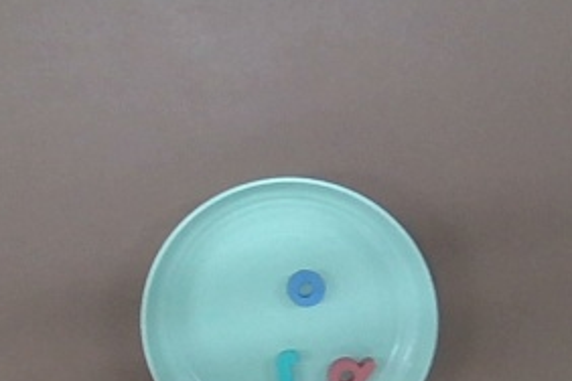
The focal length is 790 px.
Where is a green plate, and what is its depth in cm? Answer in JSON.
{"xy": [224, 311], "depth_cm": 54.5}
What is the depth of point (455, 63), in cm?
51.9
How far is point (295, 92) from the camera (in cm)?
52.5
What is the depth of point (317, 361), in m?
0.549
